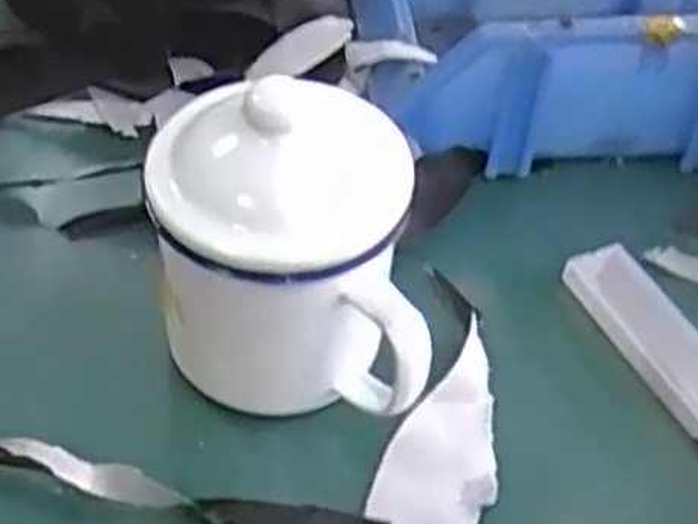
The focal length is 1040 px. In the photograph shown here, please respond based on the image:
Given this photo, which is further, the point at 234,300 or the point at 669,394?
the point at 669,394

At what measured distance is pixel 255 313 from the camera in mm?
351

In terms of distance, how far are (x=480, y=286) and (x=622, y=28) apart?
11.7cm

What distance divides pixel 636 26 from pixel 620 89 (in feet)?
0.103

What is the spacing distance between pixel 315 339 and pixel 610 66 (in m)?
0.176

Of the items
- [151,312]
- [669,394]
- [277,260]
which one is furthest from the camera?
[151,312]

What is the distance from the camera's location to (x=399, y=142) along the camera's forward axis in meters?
0.335

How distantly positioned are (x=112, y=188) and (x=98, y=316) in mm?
54

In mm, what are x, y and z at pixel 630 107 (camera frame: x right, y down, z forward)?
(119, -66, 452)

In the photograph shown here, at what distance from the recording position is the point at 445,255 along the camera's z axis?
428 millimetres

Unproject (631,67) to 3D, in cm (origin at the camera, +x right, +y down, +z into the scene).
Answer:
(11.6, -8.0, 43.4)

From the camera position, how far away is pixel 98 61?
487 mm

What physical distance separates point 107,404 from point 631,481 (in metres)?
0.210

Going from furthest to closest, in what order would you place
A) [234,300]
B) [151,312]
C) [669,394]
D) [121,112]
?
1. [121,112]
2. [151,312]
3. [669,394]
4. [234,300]

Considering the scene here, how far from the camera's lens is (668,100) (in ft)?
1.479

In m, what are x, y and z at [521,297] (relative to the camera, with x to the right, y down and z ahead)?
(0.068, 0.013, 0.425)

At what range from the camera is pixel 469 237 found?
1.444 ft

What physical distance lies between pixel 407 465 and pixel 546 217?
0.145 m

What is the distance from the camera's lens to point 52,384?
0.440 meters

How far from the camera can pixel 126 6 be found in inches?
19.14

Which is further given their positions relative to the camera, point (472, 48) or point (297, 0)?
point (297, 0)

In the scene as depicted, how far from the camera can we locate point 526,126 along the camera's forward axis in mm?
446

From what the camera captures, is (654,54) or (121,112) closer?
(654,54)
